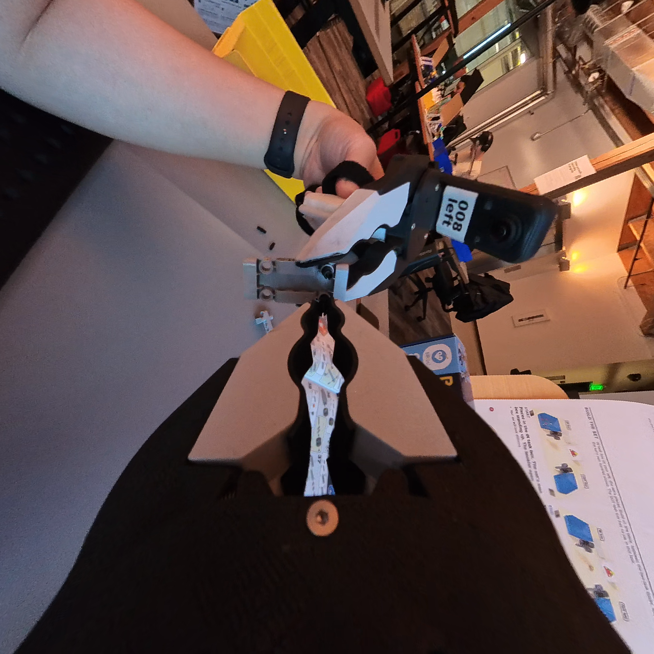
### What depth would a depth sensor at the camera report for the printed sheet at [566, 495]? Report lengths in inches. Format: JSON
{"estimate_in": 14.9}

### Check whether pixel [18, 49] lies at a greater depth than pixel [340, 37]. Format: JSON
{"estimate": false}

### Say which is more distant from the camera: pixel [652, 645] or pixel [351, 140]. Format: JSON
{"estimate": "pixel [652, 645]"}

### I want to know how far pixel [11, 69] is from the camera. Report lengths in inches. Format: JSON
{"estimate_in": 7.8}

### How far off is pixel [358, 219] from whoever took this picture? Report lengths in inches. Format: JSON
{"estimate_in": 6.0}

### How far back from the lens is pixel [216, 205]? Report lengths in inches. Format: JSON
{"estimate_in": 15.4}

